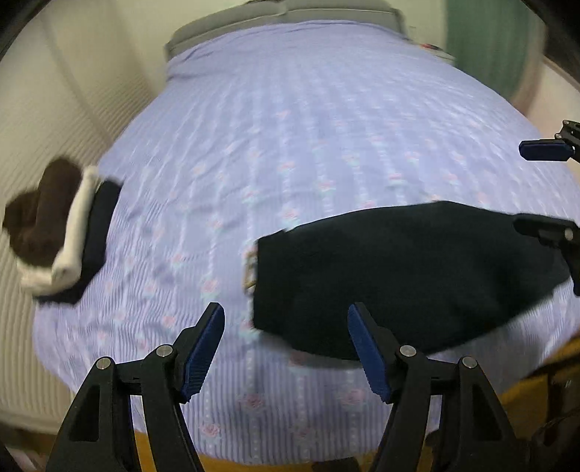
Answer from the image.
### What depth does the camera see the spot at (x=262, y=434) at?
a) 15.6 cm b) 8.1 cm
a

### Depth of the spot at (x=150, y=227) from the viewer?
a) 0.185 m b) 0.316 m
b

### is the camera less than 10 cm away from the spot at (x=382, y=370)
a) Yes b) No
a

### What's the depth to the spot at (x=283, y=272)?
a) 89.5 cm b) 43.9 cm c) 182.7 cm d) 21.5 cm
d

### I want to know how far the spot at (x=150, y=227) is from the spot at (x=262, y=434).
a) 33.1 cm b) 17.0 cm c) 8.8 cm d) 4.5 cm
a

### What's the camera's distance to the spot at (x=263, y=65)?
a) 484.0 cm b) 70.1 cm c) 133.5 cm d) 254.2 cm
b

